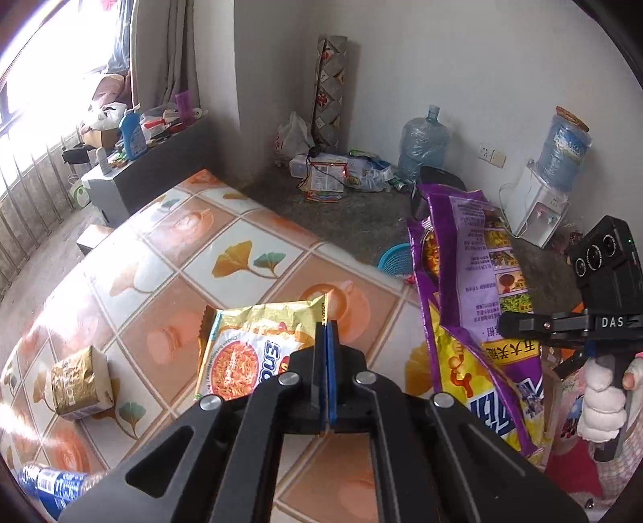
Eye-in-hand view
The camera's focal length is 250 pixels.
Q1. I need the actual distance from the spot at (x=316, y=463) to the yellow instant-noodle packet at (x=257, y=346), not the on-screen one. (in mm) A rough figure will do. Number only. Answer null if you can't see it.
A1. 91

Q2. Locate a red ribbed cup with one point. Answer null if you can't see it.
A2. null

